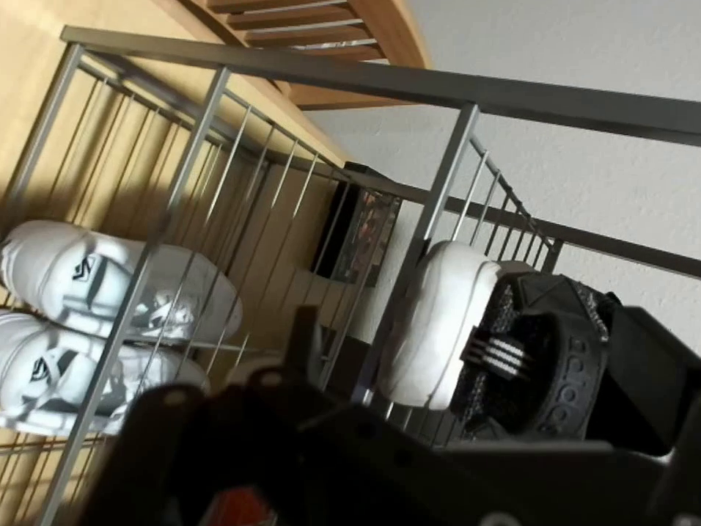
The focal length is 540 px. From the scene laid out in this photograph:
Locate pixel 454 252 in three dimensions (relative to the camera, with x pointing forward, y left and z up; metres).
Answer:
(0.253, -0.049, 0.005)

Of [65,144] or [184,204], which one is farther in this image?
[184,204]

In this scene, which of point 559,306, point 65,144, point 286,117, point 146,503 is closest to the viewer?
point 146,503

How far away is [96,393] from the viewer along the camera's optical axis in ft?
1.277

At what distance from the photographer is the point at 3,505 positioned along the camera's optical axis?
60.1 centimetres

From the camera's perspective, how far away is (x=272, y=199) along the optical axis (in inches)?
31.08

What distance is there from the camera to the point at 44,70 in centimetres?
50.5

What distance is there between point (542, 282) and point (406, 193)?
47.5 centimetres

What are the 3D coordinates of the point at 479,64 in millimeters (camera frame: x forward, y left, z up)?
(1057, -254, 392)

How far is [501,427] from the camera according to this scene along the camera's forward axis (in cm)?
22.6

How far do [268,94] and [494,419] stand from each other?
58.5 cm

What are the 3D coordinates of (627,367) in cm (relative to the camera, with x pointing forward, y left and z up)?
(14.7, -7.7, -2.9)

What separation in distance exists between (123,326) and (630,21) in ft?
3.175

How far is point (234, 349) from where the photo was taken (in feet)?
2.513

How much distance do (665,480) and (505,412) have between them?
154 millimetres

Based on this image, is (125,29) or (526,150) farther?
(526,150)

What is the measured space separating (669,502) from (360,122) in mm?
1141

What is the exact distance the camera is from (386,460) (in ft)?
0.275

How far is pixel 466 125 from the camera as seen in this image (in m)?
0.287

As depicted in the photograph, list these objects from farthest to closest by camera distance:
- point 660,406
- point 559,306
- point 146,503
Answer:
point 559,306
point 660,406
point 146,503

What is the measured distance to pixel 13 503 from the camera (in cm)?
61.0

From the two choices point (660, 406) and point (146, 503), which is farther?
point (660, 406)
